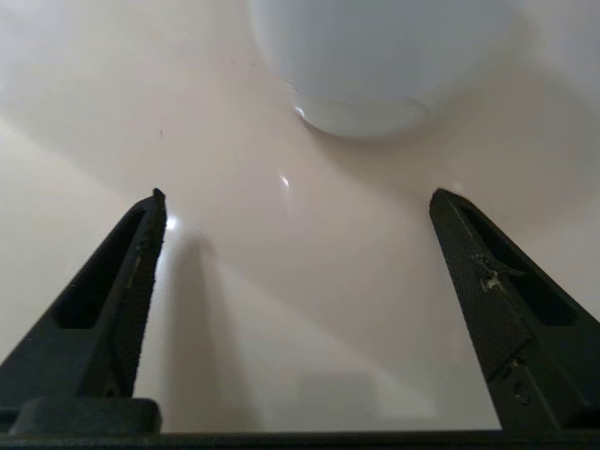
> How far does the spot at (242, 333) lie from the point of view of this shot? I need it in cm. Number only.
12.6
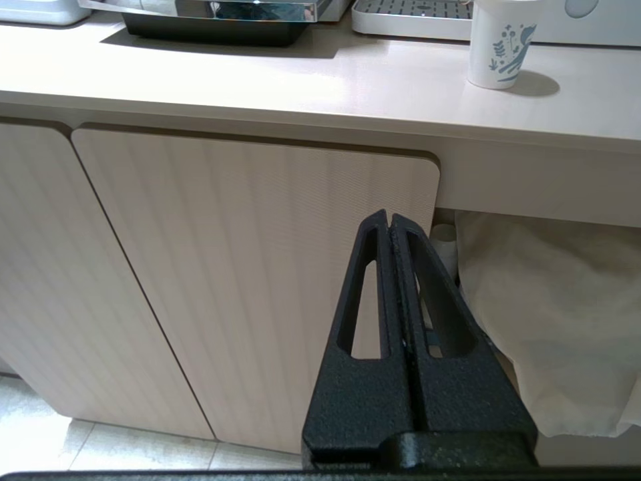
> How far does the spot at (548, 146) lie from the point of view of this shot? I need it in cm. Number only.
39.4
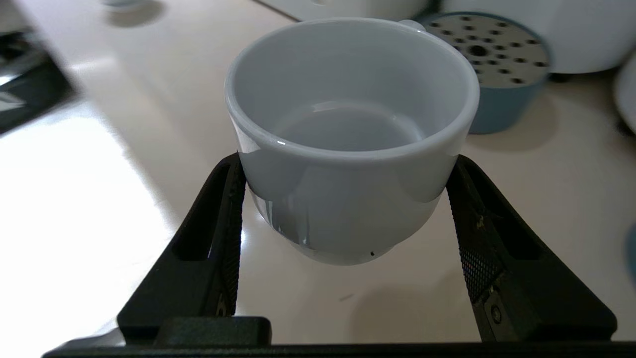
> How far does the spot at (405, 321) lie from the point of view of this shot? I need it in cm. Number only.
19.9
